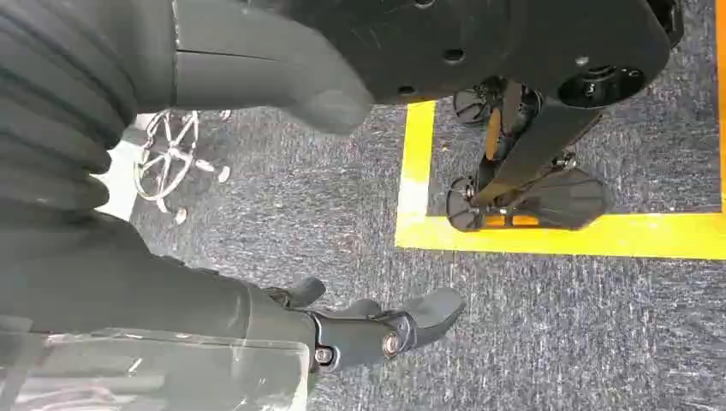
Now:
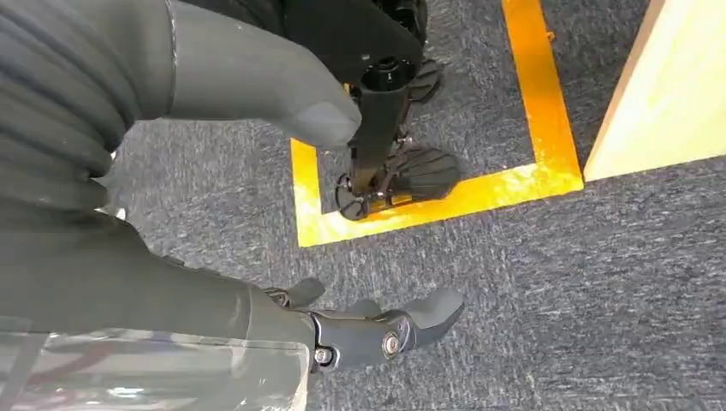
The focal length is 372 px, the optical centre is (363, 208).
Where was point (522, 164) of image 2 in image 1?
[698, 211]
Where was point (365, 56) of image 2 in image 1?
[582, 60]
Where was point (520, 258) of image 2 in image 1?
[671, 327]
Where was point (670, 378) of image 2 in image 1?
out of view
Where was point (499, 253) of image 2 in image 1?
[641, 312]
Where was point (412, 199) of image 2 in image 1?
[538, 223]
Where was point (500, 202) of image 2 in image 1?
[655, 251]
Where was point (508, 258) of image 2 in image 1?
[653, 322]
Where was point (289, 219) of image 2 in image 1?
[389, 213]
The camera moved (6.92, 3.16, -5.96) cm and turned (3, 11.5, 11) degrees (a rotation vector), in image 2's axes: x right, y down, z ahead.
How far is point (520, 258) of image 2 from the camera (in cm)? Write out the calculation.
Same point in image 1: (671, 327)
Lens distortion: small
Corrected for the turn = (671, 327) rotated by (-3, -11.5, -11) degrees = (581, 284)
Disparity in x = 581 − 520 = 61 px
Pixels from centre = 581 − 363 = 218 px
Depth = (focal length × move right − pixels from centre × move ahead) / disparity = (372 × 6.92 − 218 × (-5.96)) / 61 = (2574.24 − (-1299.28)) / 61 = 3873.52 / 61 = 63.5 cm
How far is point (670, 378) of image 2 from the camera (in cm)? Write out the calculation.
Same point in image 1: out of view, so can't triangulate
Estimated depth ≈ 52.0 cm
